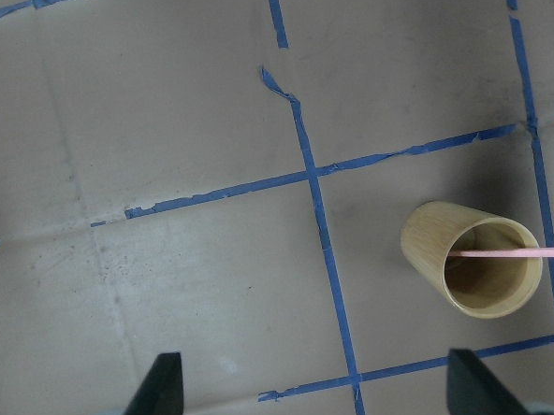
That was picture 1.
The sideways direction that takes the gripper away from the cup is left.
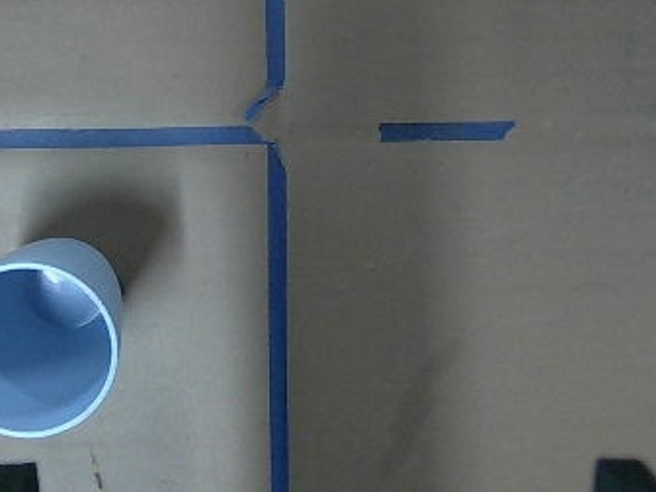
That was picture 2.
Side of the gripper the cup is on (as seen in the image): left
